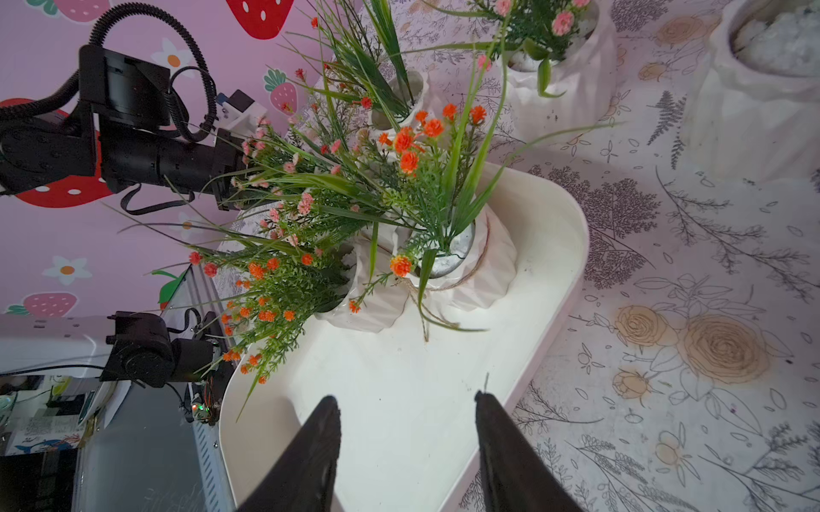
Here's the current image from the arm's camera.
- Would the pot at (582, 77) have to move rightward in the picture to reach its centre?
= no
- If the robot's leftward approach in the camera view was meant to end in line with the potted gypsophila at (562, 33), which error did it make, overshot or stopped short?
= overshot
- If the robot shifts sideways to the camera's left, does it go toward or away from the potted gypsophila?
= away from
